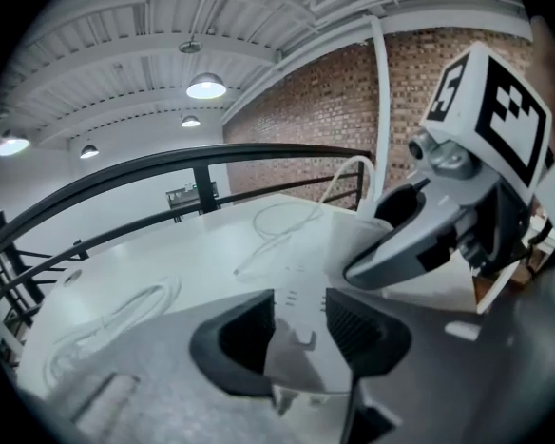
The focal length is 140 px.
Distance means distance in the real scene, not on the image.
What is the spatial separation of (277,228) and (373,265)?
224 millimetres

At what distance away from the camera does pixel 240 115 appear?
332.8 cm

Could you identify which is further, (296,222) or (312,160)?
(312,160)

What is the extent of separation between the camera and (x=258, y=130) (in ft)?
9.456

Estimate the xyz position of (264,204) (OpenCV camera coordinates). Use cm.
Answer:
(-4.2, -5.6, 46.5)

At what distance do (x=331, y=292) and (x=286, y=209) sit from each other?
319 mm

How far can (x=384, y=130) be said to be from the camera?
981mm

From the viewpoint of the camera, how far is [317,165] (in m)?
1.935

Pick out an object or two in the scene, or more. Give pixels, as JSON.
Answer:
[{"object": "power strip", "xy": [303, 282]}]

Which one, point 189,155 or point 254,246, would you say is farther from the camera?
point 189,155

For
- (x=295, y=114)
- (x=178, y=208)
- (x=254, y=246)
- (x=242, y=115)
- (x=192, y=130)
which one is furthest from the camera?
(x=192, y=130)

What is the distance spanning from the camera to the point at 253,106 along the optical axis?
2.761m

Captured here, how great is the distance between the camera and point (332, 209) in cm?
35.2

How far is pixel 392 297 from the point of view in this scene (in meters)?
0.108

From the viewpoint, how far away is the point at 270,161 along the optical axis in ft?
9.257

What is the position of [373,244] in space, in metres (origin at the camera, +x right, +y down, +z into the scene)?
(0.073, 0.018, 0.095)

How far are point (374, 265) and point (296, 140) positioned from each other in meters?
2.453

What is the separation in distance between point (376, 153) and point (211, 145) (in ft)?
4.654
